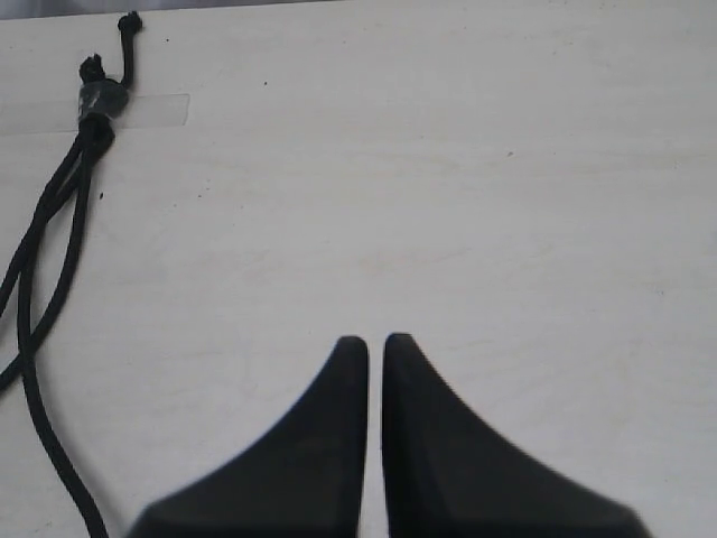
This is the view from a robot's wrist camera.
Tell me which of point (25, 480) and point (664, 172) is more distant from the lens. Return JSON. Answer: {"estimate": "point (664, 172)"}
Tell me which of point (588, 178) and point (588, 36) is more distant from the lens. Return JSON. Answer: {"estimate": "point (588, 36)"}
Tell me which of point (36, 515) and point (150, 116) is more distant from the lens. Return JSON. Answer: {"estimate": "point (150, 116)"}
